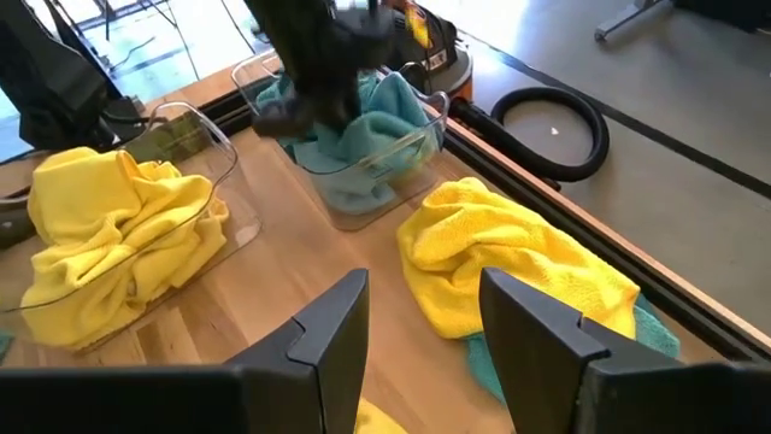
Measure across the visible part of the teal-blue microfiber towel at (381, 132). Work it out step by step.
Physical size ≈ 15.2 cm
Endpoints: (315, 186), (419, 102)
Size in the image = √((419 - 315)² + (186 - 102)²) = 134 px
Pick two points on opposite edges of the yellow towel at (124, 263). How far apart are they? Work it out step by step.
Physical size ≈ 17.5 cm
Endpoints: (120, 327), (131, 155)
Size in the image = √((131 - 120)² + (327 - 155)²) = 172 px
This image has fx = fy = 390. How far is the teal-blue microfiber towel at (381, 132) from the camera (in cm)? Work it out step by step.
Distance = focal length × physical size / size in the image = 390 × 15.2 / 134 = 44.2 cm
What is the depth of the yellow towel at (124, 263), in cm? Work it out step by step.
Distance = focal length × physical size / size in the image = 390 × 17.5 / 172 = 39.7 cm
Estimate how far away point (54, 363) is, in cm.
38.1
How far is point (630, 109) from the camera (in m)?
1.793
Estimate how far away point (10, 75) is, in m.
0.388
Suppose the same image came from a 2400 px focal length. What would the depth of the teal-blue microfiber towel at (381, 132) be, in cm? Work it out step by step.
Distance = focal length × physical size / size in the image = 2400 × 15.2 / 134 = 272.2 cm
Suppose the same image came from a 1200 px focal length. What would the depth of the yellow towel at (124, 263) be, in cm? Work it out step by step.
Distance = focal length × physical size / size in the image = 1200 × 17.5 / 172 = 122.1 cm
